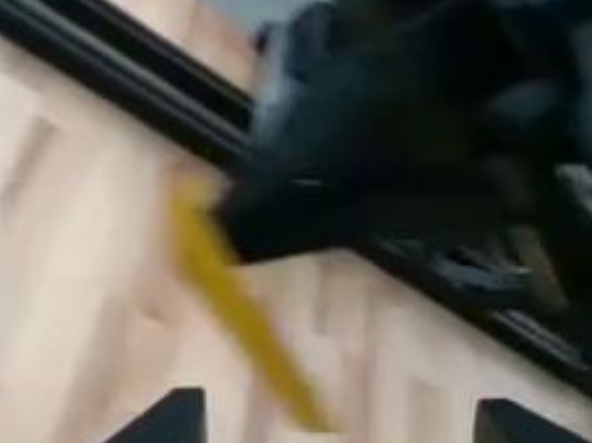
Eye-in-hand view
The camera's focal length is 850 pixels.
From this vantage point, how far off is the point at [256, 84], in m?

0.686 m

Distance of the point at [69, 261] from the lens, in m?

0.469 m

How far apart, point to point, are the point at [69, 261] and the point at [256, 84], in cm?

27.1 cm

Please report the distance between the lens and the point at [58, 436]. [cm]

40.3 cm

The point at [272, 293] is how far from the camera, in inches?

22.1 in

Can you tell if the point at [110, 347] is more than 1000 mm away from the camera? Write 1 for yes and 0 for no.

0

